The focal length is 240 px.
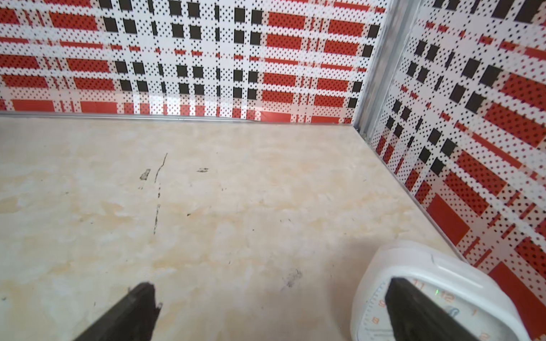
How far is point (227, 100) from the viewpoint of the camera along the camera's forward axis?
0.519 metres

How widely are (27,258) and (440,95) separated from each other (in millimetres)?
559

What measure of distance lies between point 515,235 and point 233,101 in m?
0.486

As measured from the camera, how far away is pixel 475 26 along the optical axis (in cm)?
32.3

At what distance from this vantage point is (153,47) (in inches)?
17.40

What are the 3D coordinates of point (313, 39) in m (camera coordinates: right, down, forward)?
(0.079, -0.238, 0.466)

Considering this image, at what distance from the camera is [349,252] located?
284mm

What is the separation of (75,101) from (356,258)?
57.6 centimetres

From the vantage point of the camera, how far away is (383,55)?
47.6 cm

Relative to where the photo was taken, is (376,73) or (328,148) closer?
(328,148)

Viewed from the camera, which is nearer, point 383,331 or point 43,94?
point 383,331

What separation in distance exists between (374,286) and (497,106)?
28.1 centimetres

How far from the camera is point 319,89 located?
52.3 centimetres

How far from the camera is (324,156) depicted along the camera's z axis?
43.0 centimetres

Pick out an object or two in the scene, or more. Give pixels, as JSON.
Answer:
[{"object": "white square clock", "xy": [448, 306]}]

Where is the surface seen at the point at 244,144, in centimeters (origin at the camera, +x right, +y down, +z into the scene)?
(-5.1, -4.5, 43.1)

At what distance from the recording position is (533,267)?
271mm
